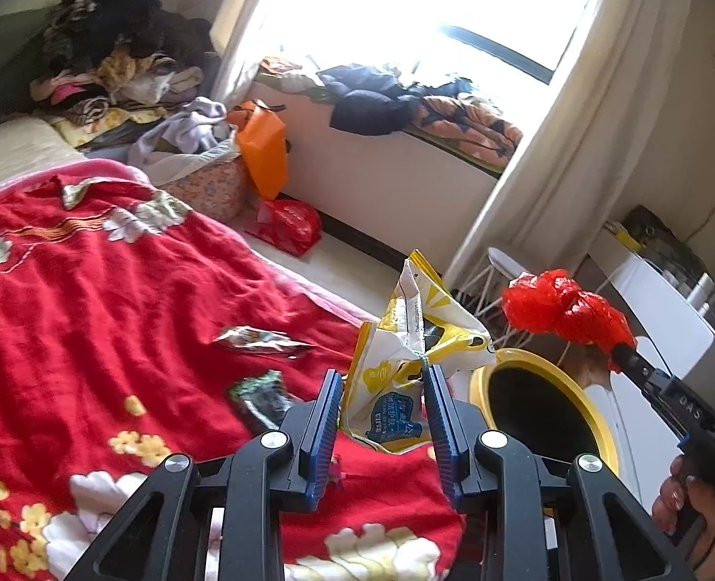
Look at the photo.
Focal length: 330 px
Q: How far does the camera sit from the crumpled yellow snack bag @ <406, 368>?
1) 7.4 centimeters
2) 11.9 centimeters
3) 4.6 centimeters
A: 2)
Q: How far does the camera sit from pixel <520, 352>?
1) 77.1 centimeters
2) 43.8 centimeters
A: 2)
Q: How far does the camera sit from pixel <363, 538>?
1) 13.0 centimeters
2) 18.8 centimeters
A: 2)
Q: How far does the camera sit from pixel <601, 283>?
1) 35.0 centimeters
2) 19.5 centimeters
3) 62.8 centimeters
4) 112.6 centimeters
A: 4)
